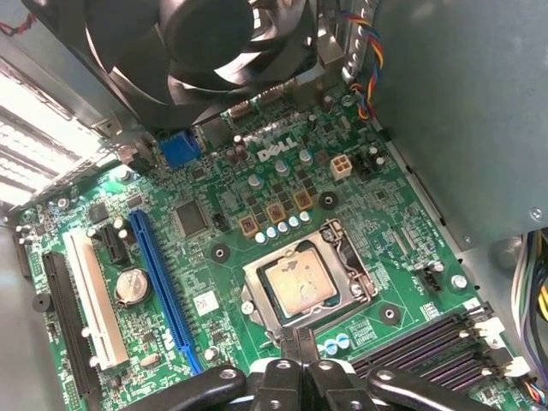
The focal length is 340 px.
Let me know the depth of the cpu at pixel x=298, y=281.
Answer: Approximately 19.7 cm.
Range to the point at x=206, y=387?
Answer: Approximately 9.0 cm.
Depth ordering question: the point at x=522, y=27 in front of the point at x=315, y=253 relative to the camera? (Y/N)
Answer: Y.
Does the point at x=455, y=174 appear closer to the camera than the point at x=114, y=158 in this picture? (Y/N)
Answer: Y.
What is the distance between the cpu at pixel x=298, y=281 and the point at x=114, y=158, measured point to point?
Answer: Approximately 15.0 cm.
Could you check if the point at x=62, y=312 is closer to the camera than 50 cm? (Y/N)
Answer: Y.
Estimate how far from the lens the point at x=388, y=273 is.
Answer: Approximately 19.9 cm.
